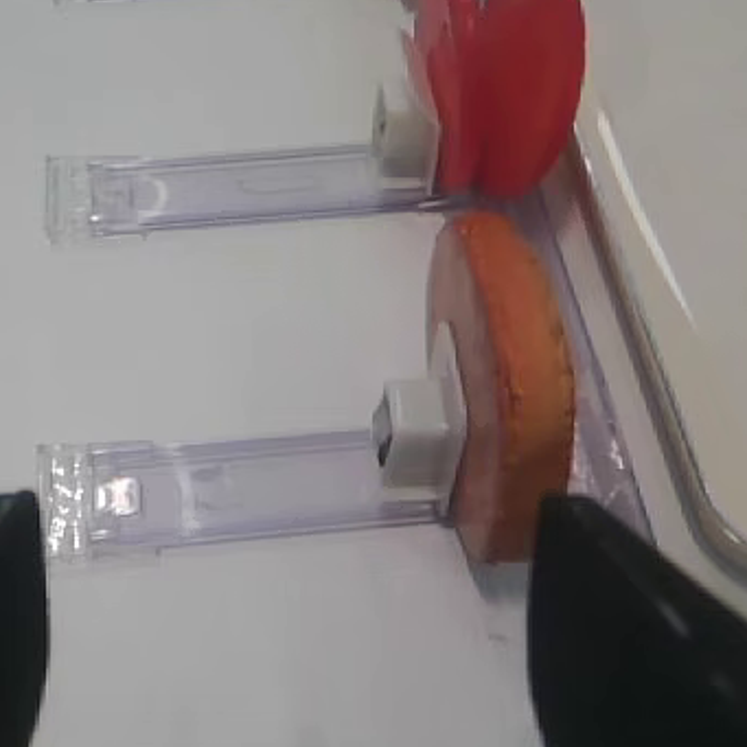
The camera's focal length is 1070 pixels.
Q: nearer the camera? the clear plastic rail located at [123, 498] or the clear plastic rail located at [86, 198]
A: clear plastic rail located at [123, 498]
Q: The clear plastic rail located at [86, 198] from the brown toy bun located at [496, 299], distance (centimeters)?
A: 20.1
